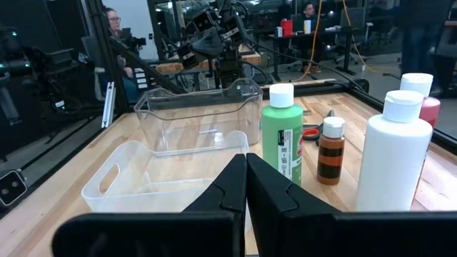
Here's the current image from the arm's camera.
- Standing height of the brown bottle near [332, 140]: 9.8 centimeters.
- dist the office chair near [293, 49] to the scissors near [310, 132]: 430.7 centimeters.
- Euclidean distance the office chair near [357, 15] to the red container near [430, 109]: 517.6 centimeters.
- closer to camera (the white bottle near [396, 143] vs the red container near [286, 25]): The white bottle.
